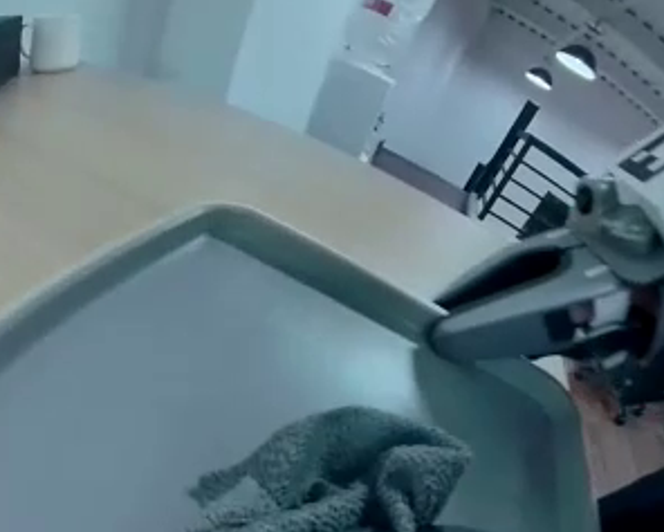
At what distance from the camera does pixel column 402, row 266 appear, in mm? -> Approx. 288 mm
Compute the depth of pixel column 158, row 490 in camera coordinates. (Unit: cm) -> Approx. 9.2 cm
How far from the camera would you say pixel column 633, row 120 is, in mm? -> Approx. 3573 mm
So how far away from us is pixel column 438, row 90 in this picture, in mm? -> Approx. 4073 mm
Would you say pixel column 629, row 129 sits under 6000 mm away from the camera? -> Yes
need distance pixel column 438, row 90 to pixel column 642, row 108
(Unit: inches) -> Approx. 110.3 in
